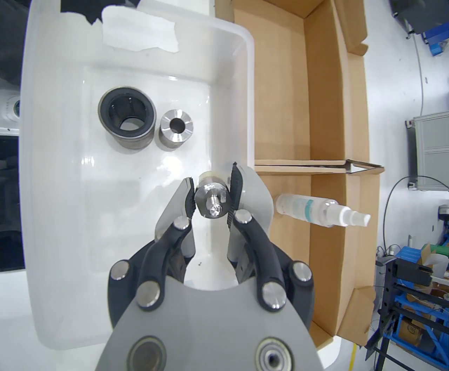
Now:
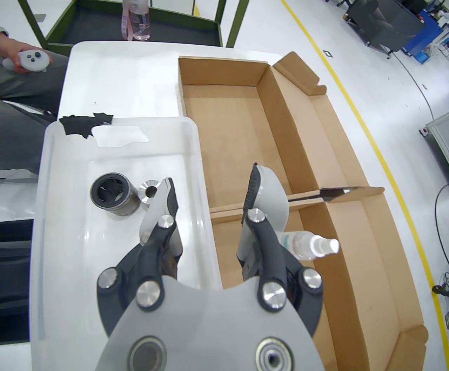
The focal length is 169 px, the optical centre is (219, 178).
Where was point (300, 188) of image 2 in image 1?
[321, 155]
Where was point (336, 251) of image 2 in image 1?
[366, 224]
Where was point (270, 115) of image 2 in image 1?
[313, 62]
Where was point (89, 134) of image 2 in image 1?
[98, 17]
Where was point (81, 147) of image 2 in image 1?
[79, 37]
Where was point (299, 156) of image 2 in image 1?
[334, 119]
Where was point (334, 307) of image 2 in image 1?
[319, 262]
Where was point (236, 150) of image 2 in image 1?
[268, 94]
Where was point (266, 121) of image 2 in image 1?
[305, 68]
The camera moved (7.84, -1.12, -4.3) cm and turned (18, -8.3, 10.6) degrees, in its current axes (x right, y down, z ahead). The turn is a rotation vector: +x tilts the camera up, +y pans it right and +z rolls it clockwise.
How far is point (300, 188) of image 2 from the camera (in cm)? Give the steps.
In image 1: (321, 155)
Lens distortion: small
Corrected for the turn = (321, 155) rotated by (-18, 8.3, -10.6) degrees = (355, 186)
Disparity in x = 355 − 300 = 55 px
Pixels from centre = 355 − 219 = 136 px
Depth = (focal length × move right − pixels from centre × move ahead) / disparity = (169 × 7.84 − 136 × (-4.3)) / 55 = (1324.96 − (-584.8)) / 55 = 1909.76 / 55 = 34.7 cm
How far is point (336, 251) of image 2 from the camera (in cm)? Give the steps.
In image 1: (366, 224)
Lens distortion: too large to triangulate
Depth ≈ 18.5 cm
